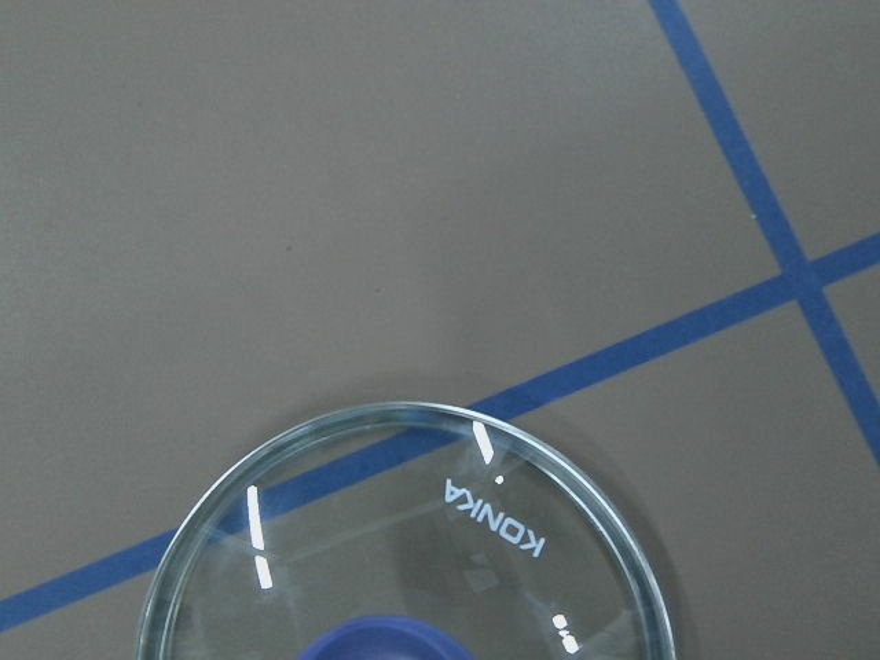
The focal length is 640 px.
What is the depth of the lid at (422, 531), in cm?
21.6
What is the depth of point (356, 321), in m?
0.231
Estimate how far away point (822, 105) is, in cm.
23.4
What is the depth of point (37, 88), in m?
0.247
